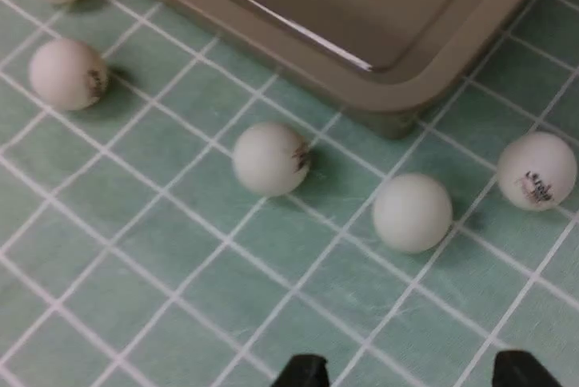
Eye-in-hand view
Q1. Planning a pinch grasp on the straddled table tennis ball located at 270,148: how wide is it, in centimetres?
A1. Approximately 3.3 cm.

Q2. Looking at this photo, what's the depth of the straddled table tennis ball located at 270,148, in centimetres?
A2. Approximately 31.6 cm.

